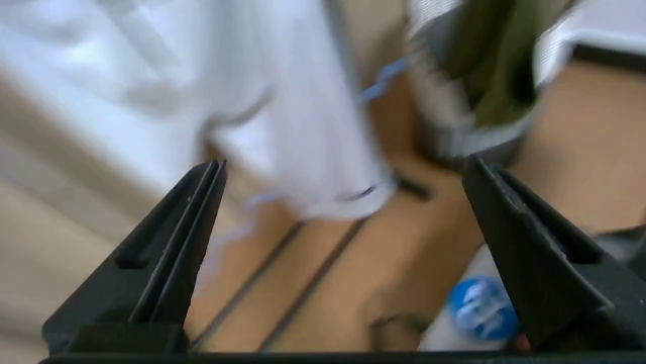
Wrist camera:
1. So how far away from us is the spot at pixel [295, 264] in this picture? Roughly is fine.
94 centimeters or so.
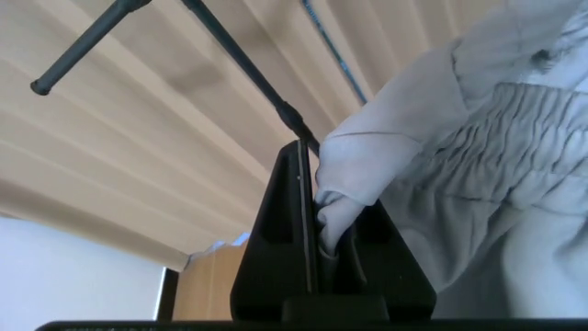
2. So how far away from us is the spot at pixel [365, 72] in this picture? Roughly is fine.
75 centimeters or so.
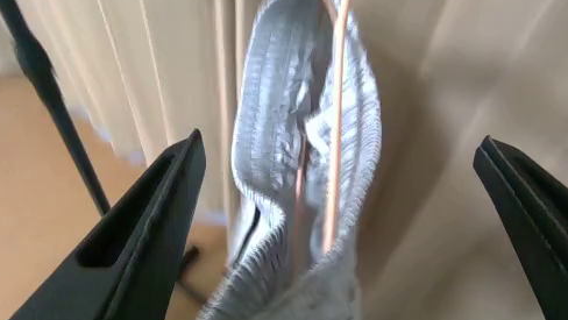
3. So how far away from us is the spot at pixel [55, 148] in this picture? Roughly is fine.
134 centimeters or so.
